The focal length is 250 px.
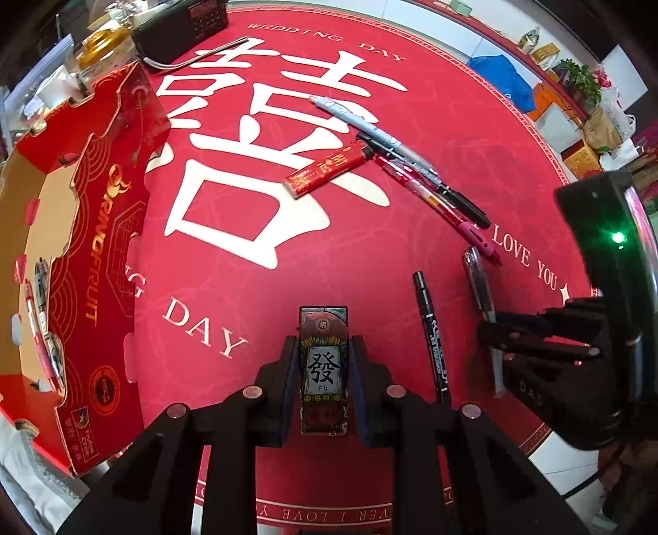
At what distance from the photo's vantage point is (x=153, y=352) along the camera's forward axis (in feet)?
0.498

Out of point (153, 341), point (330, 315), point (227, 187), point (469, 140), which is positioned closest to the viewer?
point (330, 315)

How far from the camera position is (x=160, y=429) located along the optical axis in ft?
0.179

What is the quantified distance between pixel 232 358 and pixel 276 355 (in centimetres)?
3.1

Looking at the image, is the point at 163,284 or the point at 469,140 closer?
the point at 163,284

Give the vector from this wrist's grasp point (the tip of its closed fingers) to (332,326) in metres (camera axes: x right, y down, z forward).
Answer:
(0.004, -0.013, -0.013)

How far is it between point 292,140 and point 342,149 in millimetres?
45

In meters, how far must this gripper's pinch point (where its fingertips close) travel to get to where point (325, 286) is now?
0.051

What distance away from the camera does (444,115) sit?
214 mm

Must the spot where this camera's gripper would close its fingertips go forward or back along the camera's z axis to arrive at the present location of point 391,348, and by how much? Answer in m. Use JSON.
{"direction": "forward", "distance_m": 0.037}

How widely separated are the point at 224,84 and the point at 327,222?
0.675 feet

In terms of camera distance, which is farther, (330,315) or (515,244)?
(515,244)

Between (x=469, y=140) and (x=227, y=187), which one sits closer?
(x=227, y=187)

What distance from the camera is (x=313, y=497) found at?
0.142 meters

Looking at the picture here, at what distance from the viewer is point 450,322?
0.174 metres

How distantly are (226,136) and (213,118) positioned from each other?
0.035 m

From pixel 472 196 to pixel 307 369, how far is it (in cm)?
20.6

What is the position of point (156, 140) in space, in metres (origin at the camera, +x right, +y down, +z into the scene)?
(-0.149, -0.125, 0.164)

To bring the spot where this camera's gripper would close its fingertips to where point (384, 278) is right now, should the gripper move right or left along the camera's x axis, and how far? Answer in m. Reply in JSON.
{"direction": "right", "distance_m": 0.043}

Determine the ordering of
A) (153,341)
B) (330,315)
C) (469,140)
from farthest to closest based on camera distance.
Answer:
(469,140), (153,341), (330,315)

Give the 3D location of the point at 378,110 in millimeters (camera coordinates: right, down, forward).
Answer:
(54, -168, 204)

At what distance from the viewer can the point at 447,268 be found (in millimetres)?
181

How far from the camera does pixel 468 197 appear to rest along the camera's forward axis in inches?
7.71

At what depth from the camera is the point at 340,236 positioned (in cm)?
17.8

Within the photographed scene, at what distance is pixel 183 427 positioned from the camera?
5.8 cm

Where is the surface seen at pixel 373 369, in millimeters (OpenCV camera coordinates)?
(19, 34, 91)

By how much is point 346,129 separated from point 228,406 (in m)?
0.221
